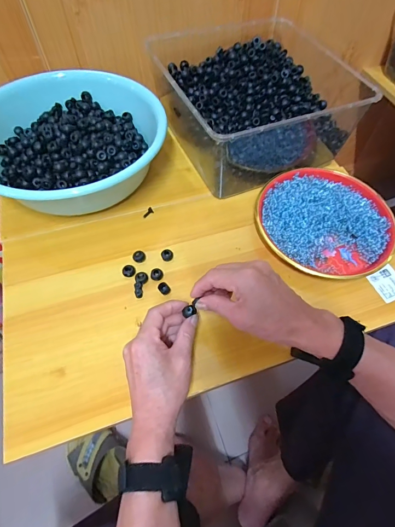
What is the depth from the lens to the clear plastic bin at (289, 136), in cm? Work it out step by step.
Edge pixels: (182, 149), (374, 85)
Actual size parallel to the image plane ≈ 37.3 cm
Apparent size = √((374 - 182)² + (149 - 85)²) = 202 px
Focal length ≈ 320 px
Depth = focal length · actual size / apparent size = 320 · 37.3 / 202 = 59.1 cm
